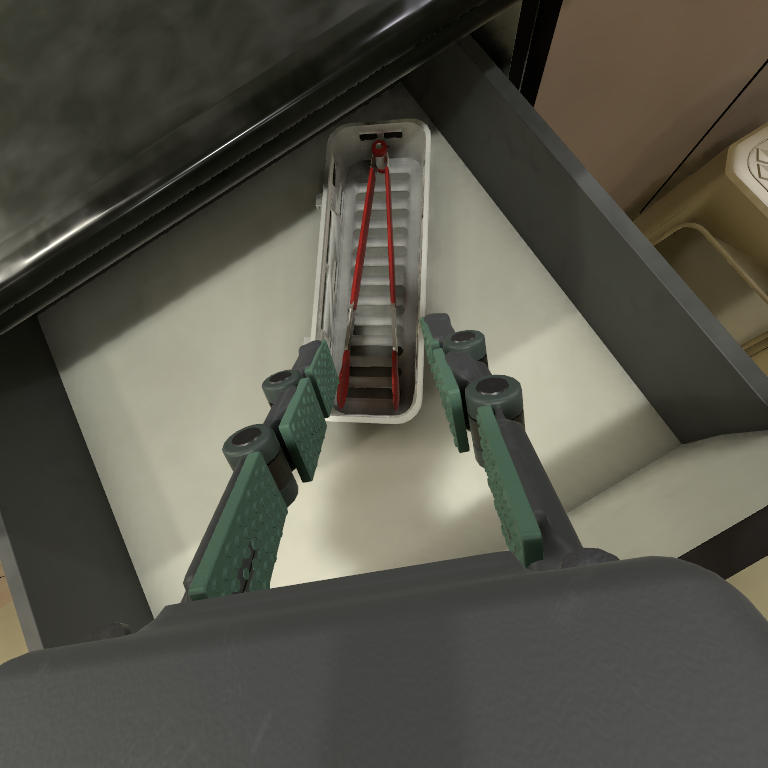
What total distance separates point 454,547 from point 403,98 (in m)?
0.473

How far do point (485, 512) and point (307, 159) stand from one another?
0.417m

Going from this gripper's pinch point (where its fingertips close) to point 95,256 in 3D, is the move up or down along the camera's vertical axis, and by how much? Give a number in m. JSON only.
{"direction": "up", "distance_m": 0.074}

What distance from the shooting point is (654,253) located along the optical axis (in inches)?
11.02

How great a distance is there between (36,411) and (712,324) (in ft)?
1.967

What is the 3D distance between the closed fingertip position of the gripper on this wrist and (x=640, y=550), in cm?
17.7

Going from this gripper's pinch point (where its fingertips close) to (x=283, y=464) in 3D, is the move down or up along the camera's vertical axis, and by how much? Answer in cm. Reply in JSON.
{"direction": "down", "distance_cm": 3.2}

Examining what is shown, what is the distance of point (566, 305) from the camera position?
36.7 centimetres

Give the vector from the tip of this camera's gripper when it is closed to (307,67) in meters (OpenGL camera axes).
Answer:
(-0.042, 0.177, -0.054)

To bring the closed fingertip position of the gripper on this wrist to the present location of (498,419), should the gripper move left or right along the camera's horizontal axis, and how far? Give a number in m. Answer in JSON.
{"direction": "right", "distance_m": 0.032}

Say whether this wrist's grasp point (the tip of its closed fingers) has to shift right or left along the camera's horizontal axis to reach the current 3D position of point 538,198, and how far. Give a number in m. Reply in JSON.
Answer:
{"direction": "right", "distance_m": 0.141}

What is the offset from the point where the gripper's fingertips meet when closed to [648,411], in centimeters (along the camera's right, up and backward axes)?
(23.6, -3.0, -17.1)

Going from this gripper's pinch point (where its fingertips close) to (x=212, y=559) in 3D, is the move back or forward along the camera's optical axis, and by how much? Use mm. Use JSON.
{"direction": "back", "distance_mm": 91}

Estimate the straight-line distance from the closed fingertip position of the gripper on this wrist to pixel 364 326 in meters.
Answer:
0.228

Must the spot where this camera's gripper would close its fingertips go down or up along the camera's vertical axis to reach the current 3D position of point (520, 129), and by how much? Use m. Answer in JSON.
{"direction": "up", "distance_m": 0.205}

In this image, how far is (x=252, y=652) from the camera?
4.2 centimetres

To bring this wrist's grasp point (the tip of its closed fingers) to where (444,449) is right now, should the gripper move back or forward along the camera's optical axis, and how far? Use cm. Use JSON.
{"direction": "forward", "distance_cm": 19.0}

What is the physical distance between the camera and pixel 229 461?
4.53 inches

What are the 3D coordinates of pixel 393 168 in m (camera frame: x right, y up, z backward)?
(0.010, 0.229, -0.412)

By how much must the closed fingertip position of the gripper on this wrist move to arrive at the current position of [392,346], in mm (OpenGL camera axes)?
(11, 31, -214)
